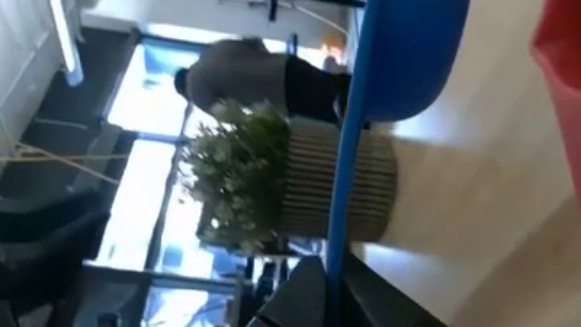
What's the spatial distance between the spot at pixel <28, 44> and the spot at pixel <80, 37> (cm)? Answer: approximately 79.4 centimeters
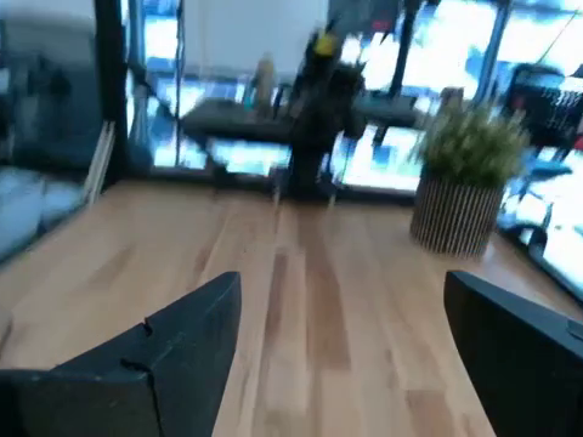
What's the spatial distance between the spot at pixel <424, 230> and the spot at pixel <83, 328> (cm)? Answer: approximately 49.1 centimeters
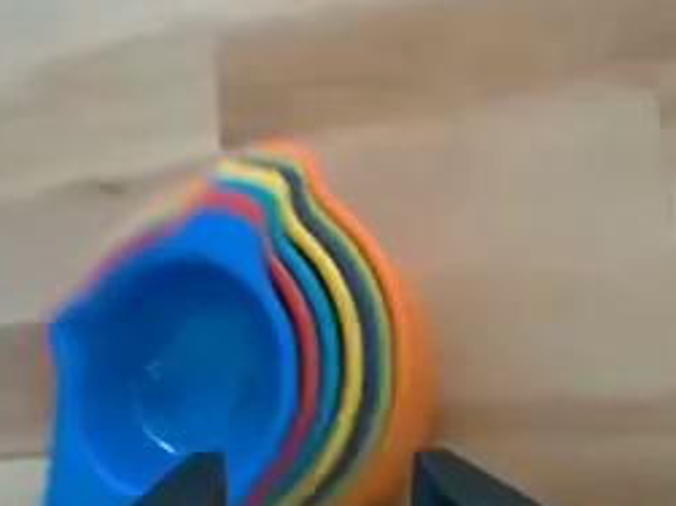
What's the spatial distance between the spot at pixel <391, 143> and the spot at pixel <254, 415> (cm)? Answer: approximately 10.1 centimeters
